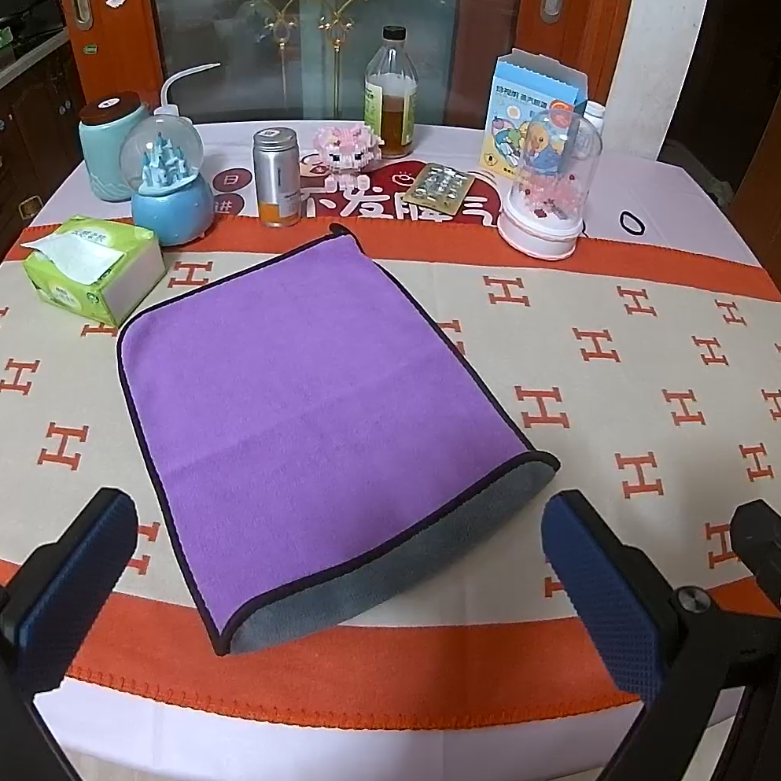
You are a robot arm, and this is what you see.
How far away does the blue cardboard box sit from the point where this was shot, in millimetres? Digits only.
535
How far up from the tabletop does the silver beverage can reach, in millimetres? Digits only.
111
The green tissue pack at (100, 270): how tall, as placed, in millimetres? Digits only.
74
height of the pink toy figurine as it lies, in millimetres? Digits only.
78
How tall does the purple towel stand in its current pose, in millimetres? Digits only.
31
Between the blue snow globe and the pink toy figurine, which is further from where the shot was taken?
pink toy figurine
